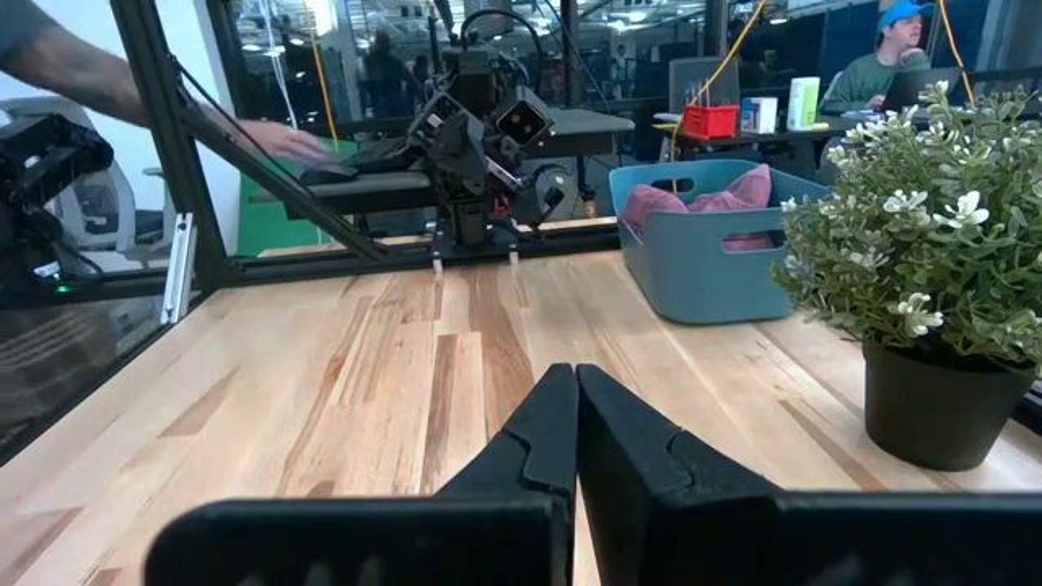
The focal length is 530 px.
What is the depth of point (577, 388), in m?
0.091
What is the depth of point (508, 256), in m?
0.767
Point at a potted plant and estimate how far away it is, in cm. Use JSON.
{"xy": [914, 267], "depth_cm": 26.2}
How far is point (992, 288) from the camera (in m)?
0.244
